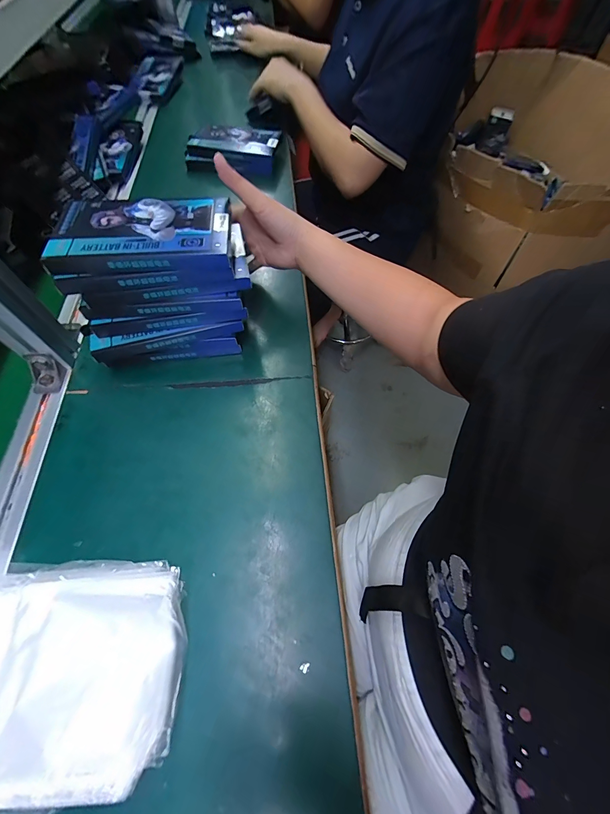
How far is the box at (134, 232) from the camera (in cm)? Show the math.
Edge pixels: (46, 242), (229, 234)
Actual size ≈ 18.4 cm
Apparent size = sqrt((229 - 46)^2 + (242 - 234)^2) = 183 px
Focal length ≈ 310 px
Depth = focal length * actual size / apparent size = 310 * 18.4 / 183 = 31.2 cm
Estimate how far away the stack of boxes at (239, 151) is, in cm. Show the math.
Edge pixels: (186, 145), (276, 154)
Actual size ≈ 17.7 cm
Apparent size = sqrt((276 - 186)^2 + (154 - 145)^2) = 90 px
Depth = focal length * actual size / apparent size = 310 * 17.7 / 90 = 61.0 cm
